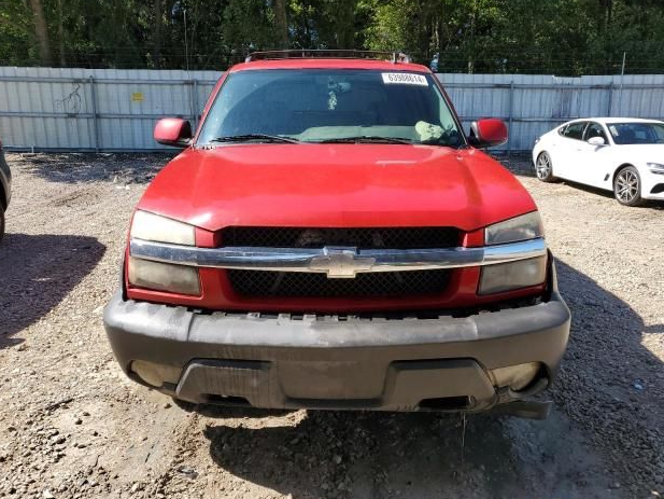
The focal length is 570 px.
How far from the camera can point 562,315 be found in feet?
7.86

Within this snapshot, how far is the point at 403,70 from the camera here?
4090mm

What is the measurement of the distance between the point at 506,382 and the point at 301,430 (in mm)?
1230

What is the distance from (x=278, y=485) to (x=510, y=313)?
1345 mm

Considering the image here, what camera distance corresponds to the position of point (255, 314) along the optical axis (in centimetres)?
237

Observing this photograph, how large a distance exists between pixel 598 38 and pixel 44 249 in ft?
78.7

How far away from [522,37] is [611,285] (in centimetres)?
1952

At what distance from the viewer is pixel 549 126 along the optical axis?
16.9 meters

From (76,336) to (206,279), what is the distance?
7.90 feet

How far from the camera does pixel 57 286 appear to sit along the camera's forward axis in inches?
215

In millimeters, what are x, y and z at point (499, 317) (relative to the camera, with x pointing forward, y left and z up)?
(2323, -682, -275)

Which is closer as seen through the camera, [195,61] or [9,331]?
[9,331]

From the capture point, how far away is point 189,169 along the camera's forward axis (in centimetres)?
296

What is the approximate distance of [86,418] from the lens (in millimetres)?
3216

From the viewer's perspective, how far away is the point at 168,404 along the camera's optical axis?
133 inches

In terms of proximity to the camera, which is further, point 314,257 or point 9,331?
point 9,331

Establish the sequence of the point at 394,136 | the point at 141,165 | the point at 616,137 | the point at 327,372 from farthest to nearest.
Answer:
the point at 141,165 > the point at 616,137 > the point at 394,136 > the point at 327,372

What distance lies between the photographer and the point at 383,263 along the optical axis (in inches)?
91.7

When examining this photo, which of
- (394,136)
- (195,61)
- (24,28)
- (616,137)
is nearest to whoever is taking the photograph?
(394,136)

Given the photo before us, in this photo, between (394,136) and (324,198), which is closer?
(324,198)

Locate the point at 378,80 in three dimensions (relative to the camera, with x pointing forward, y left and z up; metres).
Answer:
(3.94, -0.32, 1.16)

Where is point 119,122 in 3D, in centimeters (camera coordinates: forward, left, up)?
(1599, 590, 353)

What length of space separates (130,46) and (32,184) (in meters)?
11.9
